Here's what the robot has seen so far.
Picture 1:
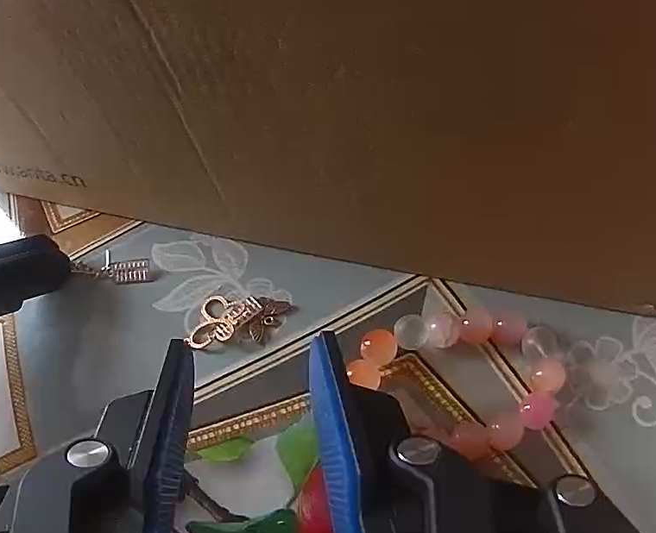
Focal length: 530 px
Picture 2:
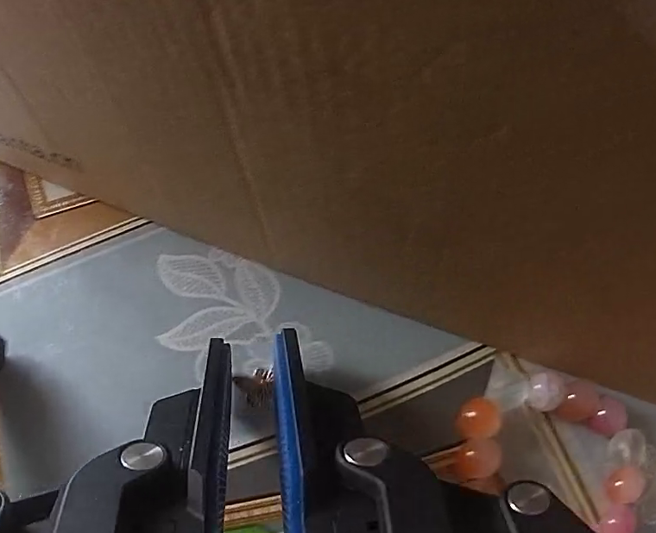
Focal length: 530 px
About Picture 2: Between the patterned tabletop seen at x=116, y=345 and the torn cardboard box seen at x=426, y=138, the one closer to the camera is the torn cardboard box.
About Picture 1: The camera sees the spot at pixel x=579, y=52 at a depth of 3 inches.
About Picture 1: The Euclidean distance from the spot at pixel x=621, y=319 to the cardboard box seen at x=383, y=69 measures 4 inches.
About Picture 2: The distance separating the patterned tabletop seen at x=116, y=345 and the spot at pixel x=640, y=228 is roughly 5 inches.
